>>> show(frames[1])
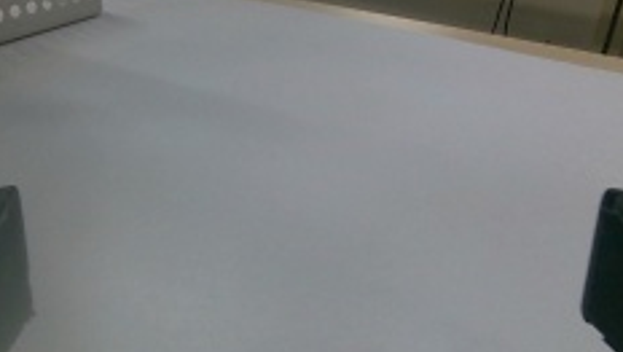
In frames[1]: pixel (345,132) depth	33 centimetres
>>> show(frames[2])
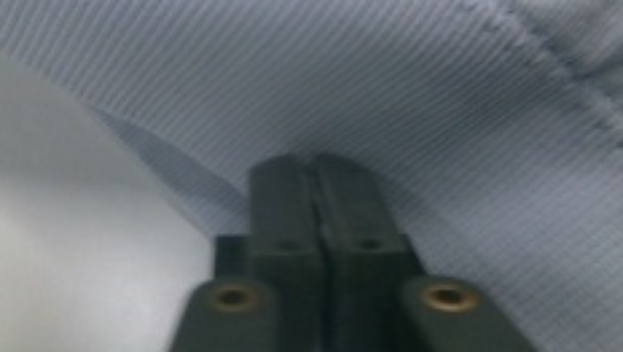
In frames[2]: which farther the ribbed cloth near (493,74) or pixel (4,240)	pixel (4,240)
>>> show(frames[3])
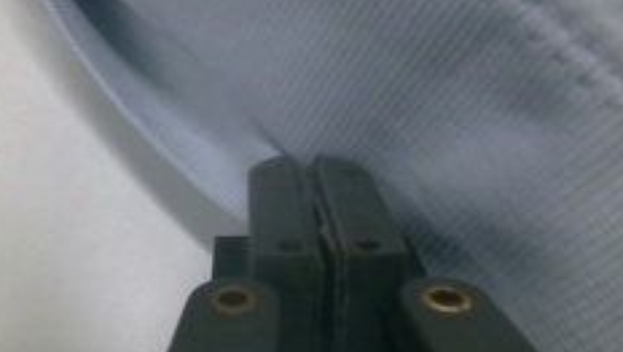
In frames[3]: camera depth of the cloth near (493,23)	9 centimetres
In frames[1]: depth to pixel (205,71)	40 centimetres
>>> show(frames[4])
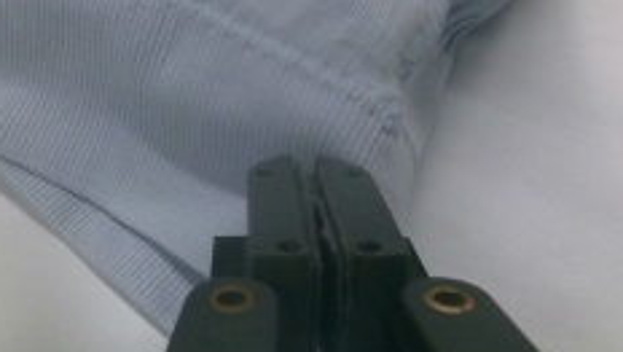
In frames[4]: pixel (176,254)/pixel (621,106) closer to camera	pixel (176,254)
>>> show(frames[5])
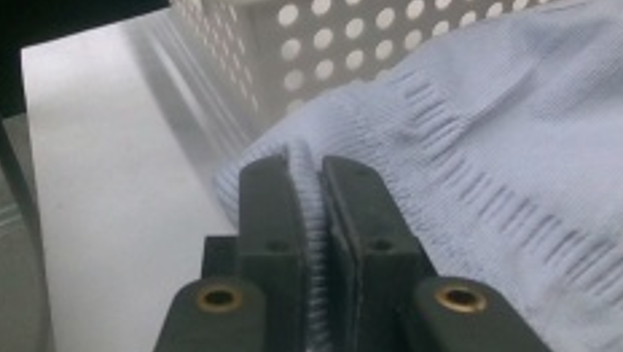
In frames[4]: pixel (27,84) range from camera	13 centimetres
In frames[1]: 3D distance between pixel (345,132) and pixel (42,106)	18 centimetres
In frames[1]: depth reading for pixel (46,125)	32 centimetres
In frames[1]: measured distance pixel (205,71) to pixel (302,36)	10 centimetres
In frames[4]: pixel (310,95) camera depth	10 centimetres
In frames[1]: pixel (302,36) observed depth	47 centimetres
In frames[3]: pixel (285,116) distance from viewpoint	11 centimetres
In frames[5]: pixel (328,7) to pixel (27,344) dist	110 centimetres
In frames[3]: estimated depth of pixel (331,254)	8 centimetres
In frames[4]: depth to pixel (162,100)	11 centimetres
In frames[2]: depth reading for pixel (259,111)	10 centimetres
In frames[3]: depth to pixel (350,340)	8 centimetres
